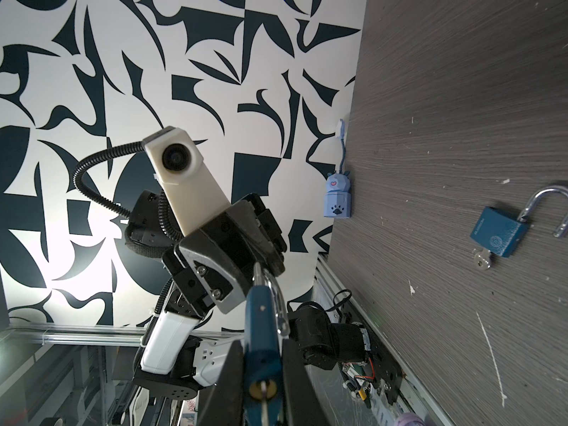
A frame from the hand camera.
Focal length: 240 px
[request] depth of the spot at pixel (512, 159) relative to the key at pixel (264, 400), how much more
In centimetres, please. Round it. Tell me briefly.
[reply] Just about 20cm.
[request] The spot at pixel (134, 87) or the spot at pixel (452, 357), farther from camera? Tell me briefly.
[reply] It would be the spot at pixel (134, 87).
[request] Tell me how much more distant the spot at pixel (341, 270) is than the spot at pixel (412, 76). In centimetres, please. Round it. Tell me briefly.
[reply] Depth difference is 20cm.
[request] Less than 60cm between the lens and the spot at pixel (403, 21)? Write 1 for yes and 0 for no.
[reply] 1
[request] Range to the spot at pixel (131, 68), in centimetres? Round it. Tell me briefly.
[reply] The spot at pixel (131, 68) sits about 58cm away.
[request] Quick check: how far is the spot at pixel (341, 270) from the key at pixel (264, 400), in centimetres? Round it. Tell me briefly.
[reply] 57cm
